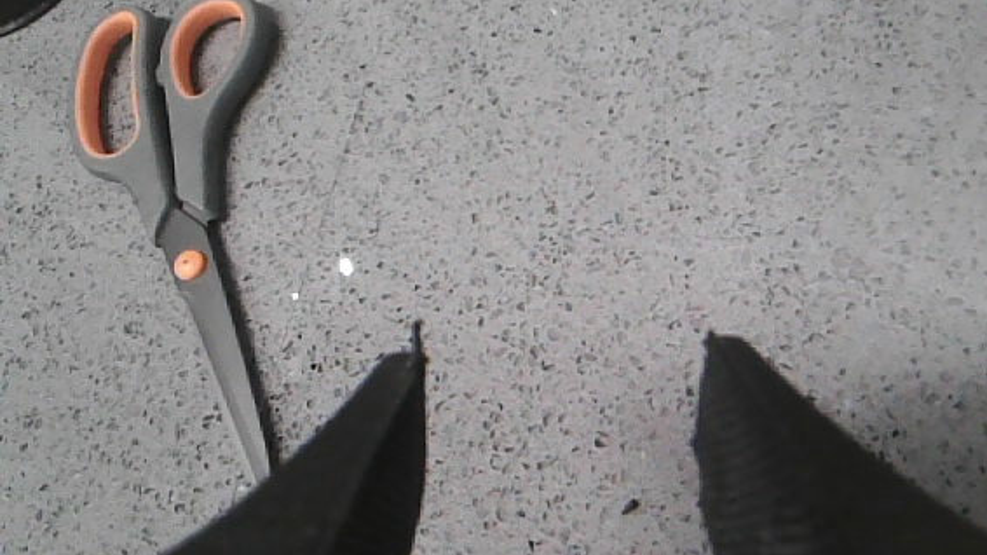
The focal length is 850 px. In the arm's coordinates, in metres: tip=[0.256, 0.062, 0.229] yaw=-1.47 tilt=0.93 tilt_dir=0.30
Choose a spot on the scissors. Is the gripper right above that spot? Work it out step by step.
Scissors: at (175, 203)
Where the gripper would land: (691, 531)
Offset right in the picture ≈ -0.159 m
Offset up in the picture ≈ 0.111 m
Picture right, in the arm's axes = (cos(yaw), sin(yaw)) = (cos(-1.47), sin(-1.47)) = (0.101, -0.995)
Picture up, in the arm's axes = (-sin(yaw), cos(yaw)) = (0.995, 0.101)
Move = offset right × picture right + offset up × picture up = -0.159 × (0.101, -0.995) + 0.111 × (0.995, 0.101) = (0.094, 0.169) m
New position = tip + move = (0.256, 0.062) + (0.094, 0.169) = (0.350, 0.231) m
Distance to move = √(0.094² + 0.169²) = 0.193 m
Lined up (within 0.02 m)? 0.193 ≥ 0.02, so no
